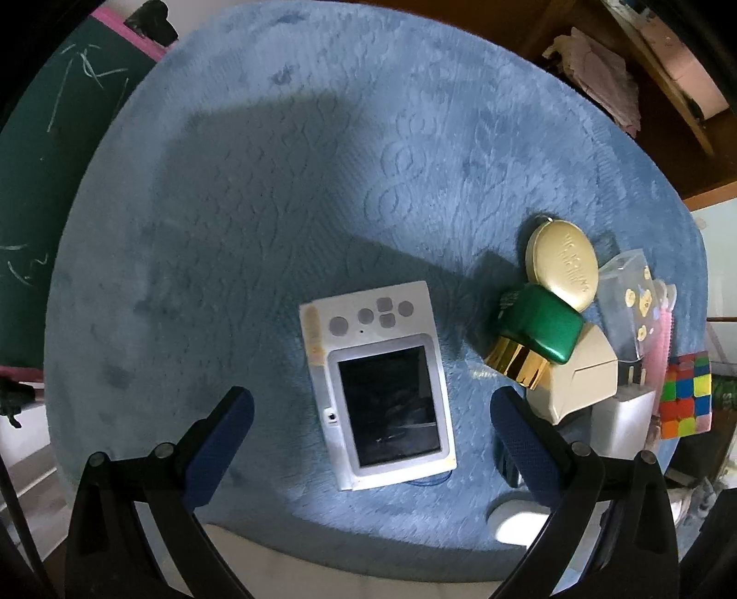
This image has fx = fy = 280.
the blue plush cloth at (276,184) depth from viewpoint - 0.134 m
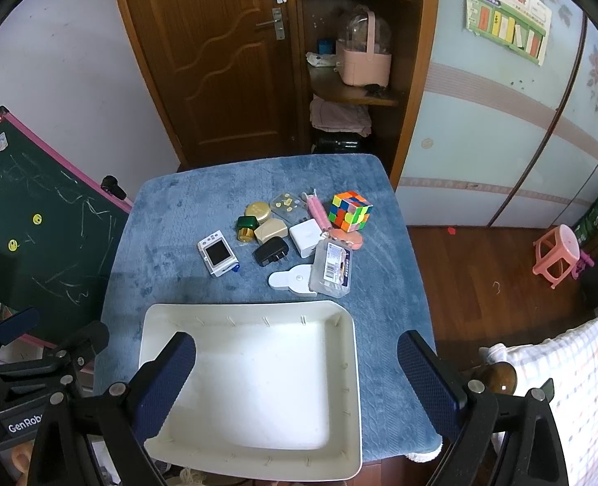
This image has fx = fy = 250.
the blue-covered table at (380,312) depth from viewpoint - 0.402 m
